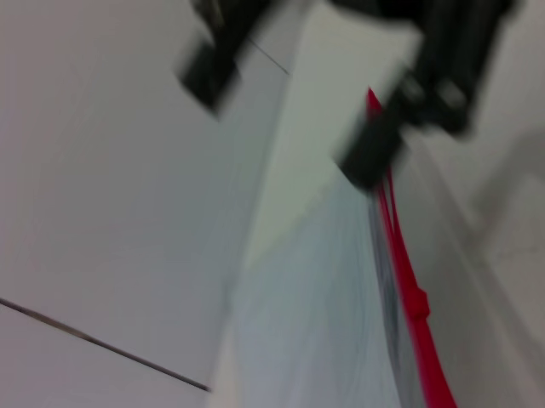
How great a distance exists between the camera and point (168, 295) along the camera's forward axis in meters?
0.481

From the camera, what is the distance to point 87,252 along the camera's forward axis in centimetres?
44.7

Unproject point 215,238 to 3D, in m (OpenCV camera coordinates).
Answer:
(-0.052, 0.033, 0.525)

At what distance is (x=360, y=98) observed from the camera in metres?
0.481

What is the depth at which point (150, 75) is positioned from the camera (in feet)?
1.730

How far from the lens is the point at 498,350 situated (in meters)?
0.244

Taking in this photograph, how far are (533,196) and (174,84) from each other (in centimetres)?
37.8

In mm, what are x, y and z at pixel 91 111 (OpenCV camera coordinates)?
(-161, -87, 479)

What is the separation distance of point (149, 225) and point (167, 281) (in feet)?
0.182

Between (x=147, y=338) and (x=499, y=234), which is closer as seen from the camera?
(x=499, y=234)

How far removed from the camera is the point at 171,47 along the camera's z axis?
551 millimetres

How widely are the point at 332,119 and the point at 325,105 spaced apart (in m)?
0.034

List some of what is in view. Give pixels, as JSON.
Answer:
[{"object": "zipper", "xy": [409, 280]}]

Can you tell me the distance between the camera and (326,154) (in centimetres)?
47.7

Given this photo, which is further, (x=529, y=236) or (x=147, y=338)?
(x=147, y=338)

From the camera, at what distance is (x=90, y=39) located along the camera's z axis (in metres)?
0.494

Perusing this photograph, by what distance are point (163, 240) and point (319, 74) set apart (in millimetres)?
260
